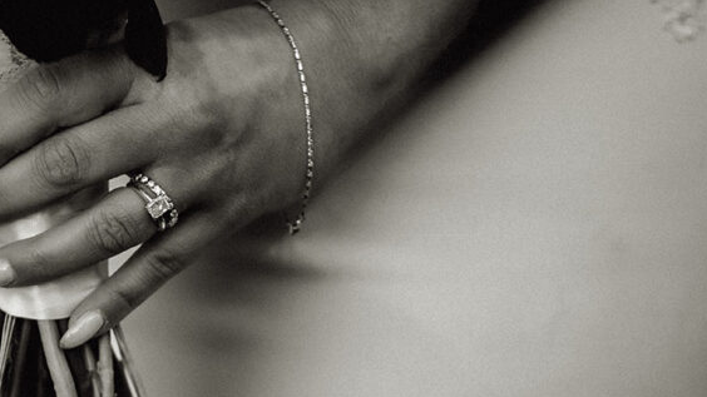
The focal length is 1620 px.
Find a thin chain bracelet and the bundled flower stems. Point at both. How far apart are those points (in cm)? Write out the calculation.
Thin chain bracelet: at (305, 118), depth ~ 52.2 cm
Bundled flower stems: at (29, 326), depth ~ 54.4 cm
Gap across the image ~ 11.3 cm
Depth gap = 54.4 - 52.2 = 2.2 cm
Distance = sqrt(gap across the image**2 + depth gap**2) = sqrt(11.3**2 + 2.2**2) = 11.5 cm
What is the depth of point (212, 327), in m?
0.622
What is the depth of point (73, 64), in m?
0.485
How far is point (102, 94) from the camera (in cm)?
48.7
